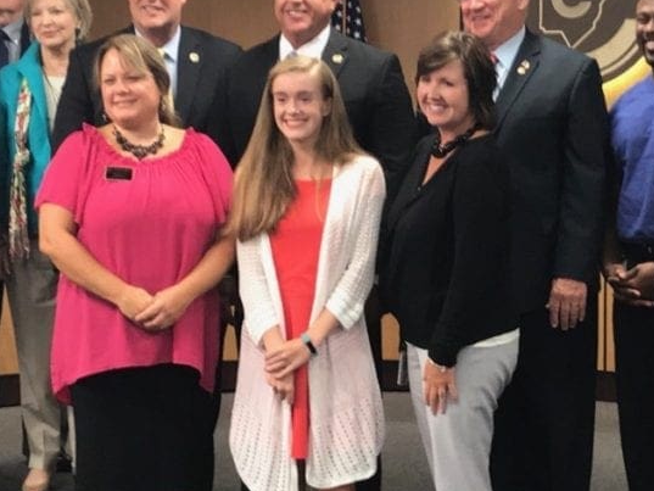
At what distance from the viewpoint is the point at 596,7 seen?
857 cm

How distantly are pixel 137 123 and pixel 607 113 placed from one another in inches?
47.2

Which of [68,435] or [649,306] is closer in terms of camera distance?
[649,306]

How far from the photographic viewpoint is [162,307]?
407 centimetres

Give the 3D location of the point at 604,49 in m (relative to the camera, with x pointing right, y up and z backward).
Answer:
(1.43, 1.01, -8.56)

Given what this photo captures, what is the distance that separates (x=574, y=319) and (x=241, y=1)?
5.06m

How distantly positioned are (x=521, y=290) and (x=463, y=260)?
1.16 feet

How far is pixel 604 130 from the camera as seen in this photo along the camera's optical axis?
13.9ft

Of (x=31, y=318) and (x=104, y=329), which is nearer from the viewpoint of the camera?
(x=104, y=329)

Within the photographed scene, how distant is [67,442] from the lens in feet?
17.5

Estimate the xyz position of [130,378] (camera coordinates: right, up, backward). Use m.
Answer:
(-0.49, -0.33, -4.17)

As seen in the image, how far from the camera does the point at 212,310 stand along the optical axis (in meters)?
4.26

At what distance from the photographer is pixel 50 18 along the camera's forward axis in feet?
15.9

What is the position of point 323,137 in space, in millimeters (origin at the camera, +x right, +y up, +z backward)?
(-9, 263, -4061)

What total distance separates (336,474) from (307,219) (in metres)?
0.62

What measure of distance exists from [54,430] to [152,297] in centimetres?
117

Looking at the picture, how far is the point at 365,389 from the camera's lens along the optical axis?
411 centimetres

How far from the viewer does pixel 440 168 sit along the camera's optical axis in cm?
397

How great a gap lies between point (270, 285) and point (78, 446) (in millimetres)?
644

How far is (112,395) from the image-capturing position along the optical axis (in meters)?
4.17
